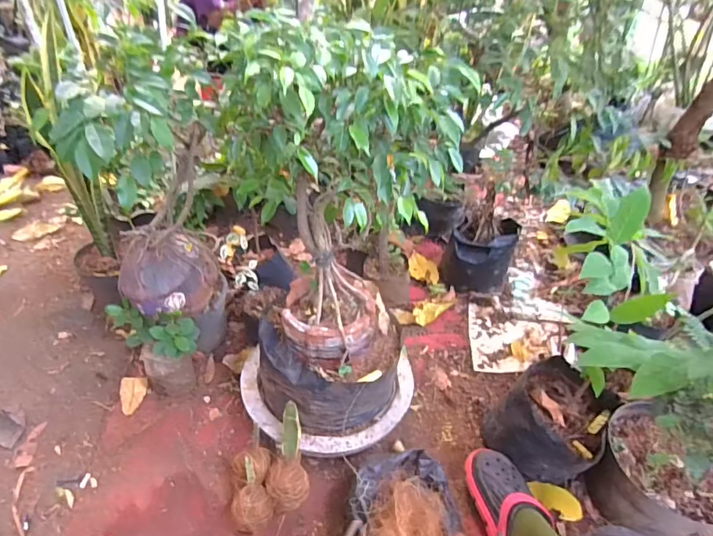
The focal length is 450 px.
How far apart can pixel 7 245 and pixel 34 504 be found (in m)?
1.040

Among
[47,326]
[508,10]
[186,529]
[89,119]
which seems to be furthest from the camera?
[508,10]

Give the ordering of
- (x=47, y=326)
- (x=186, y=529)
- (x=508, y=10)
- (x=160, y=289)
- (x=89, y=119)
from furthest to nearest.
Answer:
(x=508, y=10), (x=47, y=326), (x=160, y=289), (x=186, y=529), (x=89, y=119)

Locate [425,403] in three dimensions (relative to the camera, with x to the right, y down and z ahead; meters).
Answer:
(0.151, 0.307, 1.004)

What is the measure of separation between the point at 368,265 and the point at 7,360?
0.976 m

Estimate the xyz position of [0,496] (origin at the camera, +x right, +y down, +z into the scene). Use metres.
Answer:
(-0.714, 0.457, 0.812)

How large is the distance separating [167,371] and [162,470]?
0.216 m

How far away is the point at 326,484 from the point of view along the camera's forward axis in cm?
84.8

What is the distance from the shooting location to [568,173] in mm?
1251

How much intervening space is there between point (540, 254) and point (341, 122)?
3.531 feet

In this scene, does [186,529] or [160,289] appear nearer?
[186,529]

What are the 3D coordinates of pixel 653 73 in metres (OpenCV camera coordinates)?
(1.234, -0.803, 2.065)

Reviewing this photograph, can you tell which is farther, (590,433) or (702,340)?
(590,433)

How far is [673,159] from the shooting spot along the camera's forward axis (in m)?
1.161

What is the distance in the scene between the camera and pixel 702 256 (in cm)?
118.2

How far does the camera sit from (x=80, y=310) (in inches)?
47.90

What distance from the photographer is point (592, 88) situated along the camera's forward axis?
3.762 feet

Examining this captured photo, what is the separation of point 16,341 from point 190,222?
0.563 meters

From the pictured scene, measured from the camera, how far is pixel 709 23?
1.635m

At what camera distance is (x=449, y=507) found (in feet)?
2.580

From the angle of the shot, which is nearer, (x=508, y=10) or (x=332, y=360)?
(x=332, y=360)

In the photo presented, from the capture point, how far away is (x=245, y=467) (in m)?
0.797

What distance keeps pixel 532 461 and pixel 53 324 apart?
1.229 meters
